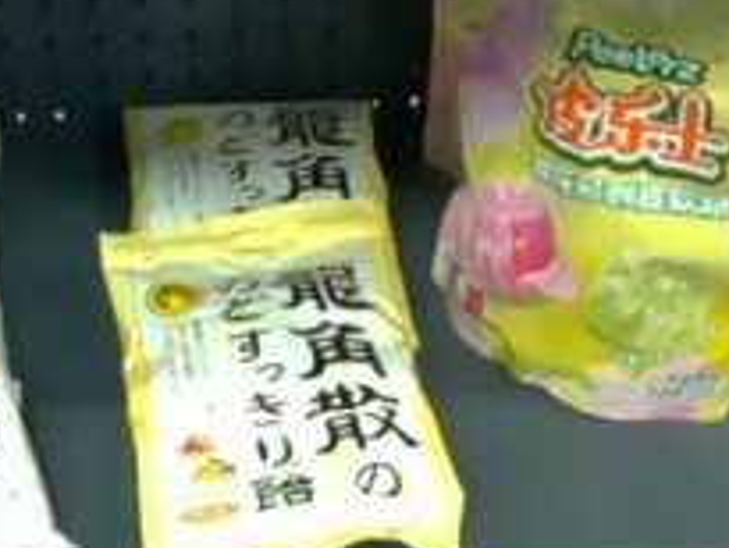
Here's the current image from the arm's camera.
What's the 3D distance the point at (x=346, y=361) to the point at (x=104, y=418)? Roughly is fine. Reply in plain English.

The Euclidean distance from the point at (x=346, y=361) to the point at (x=104, y=418) measures 10 cm.

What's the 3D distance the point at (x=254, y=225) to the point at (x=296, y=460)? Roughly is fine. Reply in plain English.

The Euclidean distance from the point at (x=254, y=225) to the point at (x=296, y=460) measures 13 cm.

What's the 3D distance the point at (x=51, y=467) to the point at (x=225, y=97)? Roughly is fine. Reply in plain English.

The Euclidean distance from the point at (x=51, y=467) to the point at (x=225, y=97) measures 23 cm.

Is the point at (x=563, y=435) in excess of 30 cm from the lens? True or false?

true

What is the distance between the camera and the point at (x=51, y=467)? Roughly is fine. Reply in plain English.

The point at (x=51, y=467) has a depth from the camera of 45 cm.

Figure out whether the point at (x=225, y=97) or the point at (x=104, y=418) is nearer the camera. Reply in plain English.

Between the point at (x=104, y=418) and the point at (x=225, y=97), the lens is nearest to the point at (x=104, y=418).

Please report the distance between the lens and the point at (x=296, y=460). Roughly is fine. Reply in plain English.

The point at (x=296, y=460) lies at roughly 44 cm from the camera.

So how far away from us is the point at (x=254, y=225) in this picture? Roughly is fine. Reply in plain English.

The range from the camera to the point at (x=254, y=225) is 53 cm.

